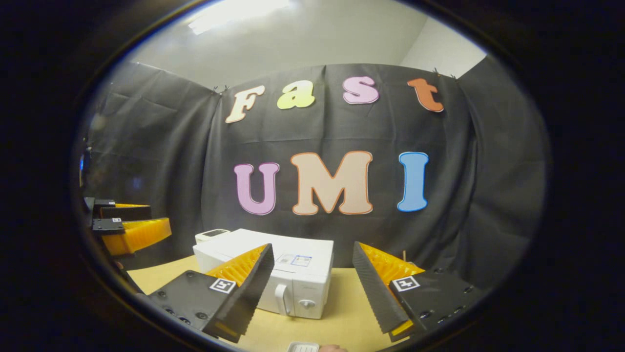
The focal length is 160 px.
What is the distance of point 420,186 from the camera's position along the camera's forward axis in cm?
55.3

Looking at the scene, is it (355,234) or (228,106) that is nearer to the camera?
(355,234)

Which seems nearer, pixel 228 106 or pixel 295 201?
pixel 295 201

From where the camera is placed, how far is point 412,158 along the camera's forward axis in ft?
1.869

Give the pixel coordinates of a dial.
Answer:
[307, 303]

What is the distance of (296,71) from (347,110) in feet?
1.671

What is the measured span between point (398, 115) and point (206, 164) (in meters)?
1.077

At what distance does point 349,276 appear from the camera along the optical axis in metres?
0.534

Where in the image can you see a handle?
[281,297]

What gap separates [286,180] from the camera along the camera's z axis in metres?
0.695

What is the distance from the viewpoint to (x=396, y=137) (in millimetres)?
596

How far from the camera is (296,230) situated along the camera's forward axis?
2.169ft

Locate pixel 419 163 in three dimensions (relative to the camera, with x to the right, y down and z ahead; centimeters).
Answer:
(46.1, -7.9, 56.0)

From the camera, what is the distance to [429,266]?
1.669ft

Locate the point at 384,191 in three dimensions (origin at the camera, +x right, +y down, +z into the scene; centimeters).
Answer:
(29.0, 5.7, 59.1)

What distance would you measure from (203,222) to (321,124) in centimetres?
92.1

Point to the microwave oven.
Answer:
[292,274]

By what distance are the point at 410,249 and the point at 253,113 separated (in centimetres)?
114.9

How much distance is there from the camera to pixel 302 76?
0.765 m
